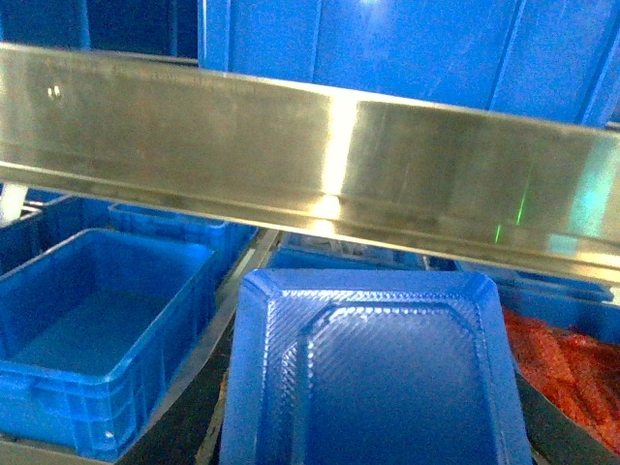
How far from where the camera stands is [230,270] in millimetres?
1089

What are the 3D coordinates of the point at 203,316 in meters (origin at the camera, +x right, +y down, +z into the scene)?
(-0.245, 0.159, 0.834)

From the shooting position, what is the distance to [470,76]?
10.99 inches

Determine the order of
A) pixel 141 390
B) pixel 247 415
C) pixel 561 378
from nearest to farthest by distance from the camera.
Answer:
1. pixel 247 415
2. pixel 141 390
3. pixel 561 378

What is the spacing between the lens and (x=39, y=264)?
0.743 m

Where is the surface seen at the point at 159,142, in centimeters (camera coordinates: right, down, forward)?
(-11.0, -6.9, 27.0)

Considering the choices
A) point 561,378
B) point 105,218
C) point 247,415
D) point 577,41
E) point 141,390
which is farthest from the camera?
point 105,218

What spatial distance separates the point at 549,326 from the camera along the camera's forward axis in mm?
868

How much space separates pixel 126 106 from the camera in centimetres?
26.0

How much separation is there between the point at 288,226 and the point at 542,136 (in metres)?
0.174

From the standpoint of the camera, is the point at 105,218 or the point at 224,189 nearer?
the point at 224,189

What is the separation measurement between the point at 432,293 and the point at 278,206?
0.227 m

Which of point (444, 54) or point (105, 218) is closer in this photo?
point (444, 54)

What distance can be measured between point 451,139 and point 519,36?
93mm

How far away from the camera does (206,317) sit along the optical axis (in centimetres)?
84.8

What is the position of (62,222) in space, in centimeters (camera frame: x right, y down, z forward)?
(-64.8, -4.9, 98.3)

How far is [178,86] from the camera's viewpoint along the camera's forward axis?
0.250 metres

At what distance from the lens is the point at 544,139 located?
24.2 cm

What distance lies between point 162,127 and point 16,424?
0.555m

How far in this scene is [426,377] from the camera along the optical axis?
6.3 cm

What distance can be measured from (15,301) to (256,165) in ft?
2.228
